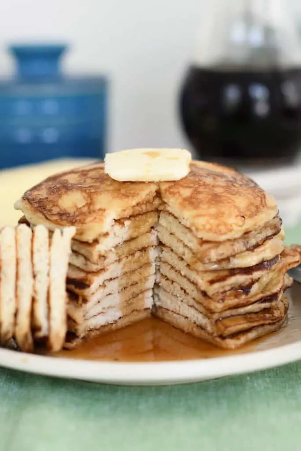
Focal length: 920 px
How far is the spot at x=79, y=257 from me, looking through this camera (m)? 0.386 meters.
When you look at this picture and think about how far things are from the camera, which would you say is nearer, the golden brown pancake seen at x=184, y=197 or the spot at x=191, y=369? The spot at x=191, y=369.
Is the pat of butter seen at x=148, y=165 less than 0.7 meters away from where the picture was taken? Yes.
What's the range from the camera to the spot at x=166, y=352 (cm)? 38.4 centimeters.
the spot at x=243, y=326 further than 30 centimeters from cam Yes.
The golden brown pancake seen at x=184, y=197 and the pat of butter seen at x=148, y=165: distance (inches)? 0.9 inches.
